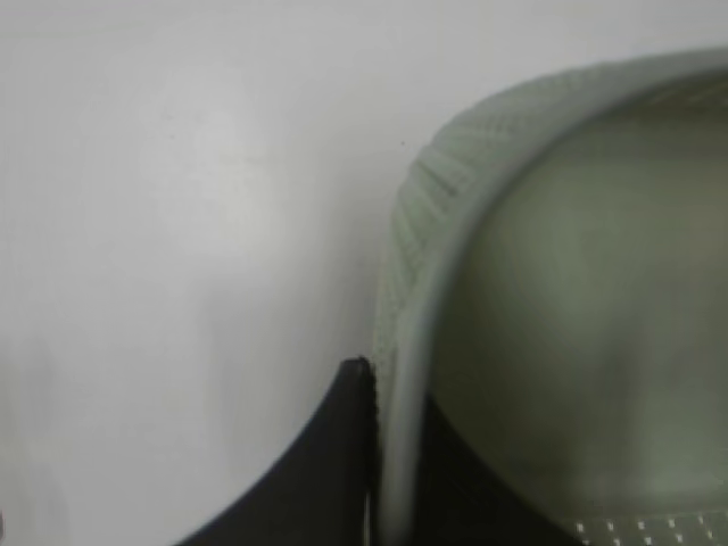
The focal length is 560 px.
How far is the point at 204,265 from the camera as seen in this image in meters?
0.22

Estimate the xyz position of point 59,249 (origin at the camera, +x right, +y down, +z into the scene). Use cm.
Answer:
(-11.9, -0.3, 21.8)

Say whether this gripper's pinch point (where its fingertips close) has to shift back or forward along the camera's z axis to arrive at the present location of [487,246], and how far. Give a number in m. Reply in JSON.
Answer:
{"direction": "forward", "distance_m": 0.043}

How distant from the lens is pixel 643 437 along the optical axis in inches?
7.09

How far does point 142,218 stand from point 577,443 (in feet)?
0.58

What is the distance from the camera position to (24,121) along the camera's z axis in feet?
0.70

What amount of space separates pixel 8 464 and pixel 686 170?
269 mm

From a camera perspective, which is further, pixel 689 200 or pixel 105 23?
pixel 105 23

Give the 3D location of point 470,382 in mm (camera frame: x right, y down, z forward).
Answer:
(31, 37, 167)

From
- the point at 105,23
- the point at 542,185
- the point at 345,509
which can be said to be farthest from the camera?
the point at 105,23

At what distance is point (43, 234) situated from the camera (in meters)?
0.22

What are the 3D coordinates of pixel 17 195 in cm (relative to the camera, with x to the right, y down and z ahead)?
(-13.3, -2.4, 21.5)

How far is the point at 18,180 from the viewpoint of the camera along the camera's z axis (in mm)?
214

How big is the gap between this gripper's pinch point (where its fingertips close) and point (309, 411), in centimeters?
12.2

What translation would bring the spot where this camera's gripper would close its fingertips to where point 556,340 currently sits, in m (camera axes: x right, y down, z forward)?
(0.055, -0.007, 0.049)

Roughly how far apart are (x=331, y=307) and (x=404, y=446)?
0.15 meters

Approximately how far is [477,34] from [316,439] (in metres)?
0.19

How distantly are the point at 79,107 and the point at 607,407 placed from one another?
0.21 metres

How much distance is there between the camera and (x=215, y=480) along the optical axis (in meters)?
0.23

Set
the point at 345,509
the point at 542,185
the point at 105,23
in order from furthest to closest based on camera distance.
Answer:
the point at 105,23
the point at 542,185
the point at 345,509

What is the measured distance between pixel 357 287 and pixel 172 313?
7.5 centimetres

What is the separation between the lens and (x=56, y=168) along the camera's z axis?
8.48 inches

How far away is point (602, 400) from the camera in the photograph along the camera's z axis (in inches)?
6.90

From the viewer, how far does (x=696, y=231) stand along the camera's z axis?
0.17m

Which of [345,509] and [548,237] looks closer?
[345,509]

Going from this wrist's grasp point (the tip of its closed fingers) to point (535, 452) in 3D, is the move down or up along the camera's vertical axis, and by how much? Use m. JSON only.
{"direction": "down", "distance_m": 0.028}
